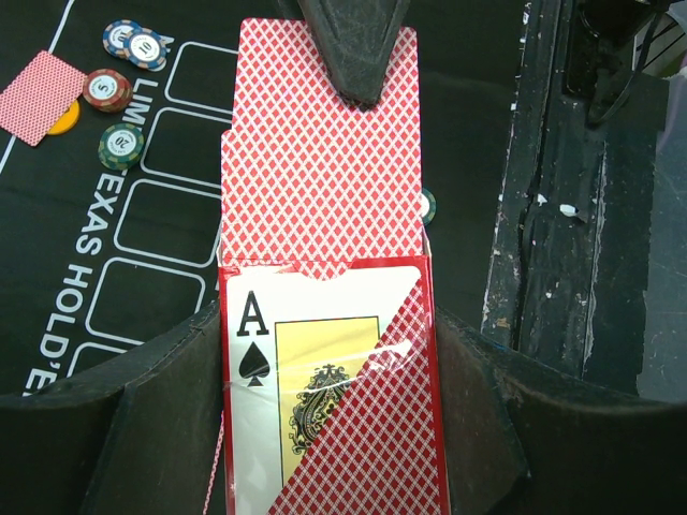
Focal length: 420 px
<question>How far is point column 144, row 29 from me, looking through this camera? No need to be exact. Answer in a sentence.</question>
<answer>From the viewpoint of this photo, point column 144, row 29 is 17 inches away.</answer>
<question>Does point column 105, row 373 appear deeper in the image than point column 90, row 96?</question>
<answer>no</answer>
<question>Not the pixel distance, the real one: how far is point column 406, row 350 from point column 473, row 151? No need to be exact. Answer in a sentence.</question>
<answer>The vector from point column 406, row 350 to point column 473, row 151 has a length of 14 inches.</answer>
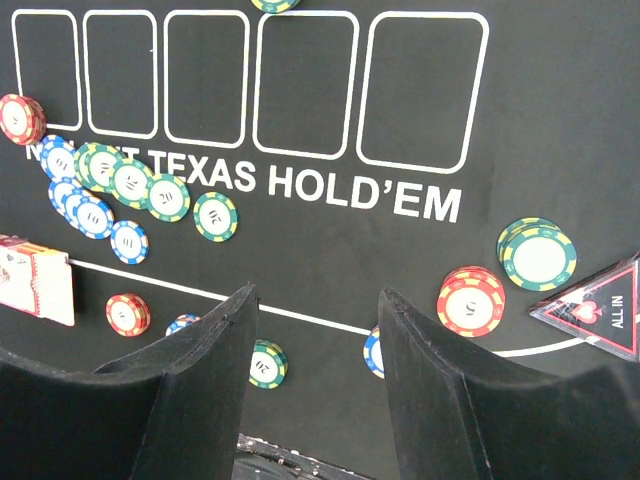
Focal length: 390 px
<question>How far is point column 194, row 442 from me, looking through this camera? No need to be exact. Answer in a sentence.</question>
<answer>From the viewpoint of this photo, point column 194, row 442 is 3 inches away.</answer>
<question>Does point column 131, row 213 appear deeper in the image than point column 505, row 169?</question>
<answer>yes</answer>
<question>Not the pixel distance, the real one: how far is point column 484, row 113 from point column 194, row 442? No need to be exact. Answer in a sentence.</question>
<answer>The vector from point column 484, row 113 to point column 194, row 442 has a length of 9 inches.</answer>
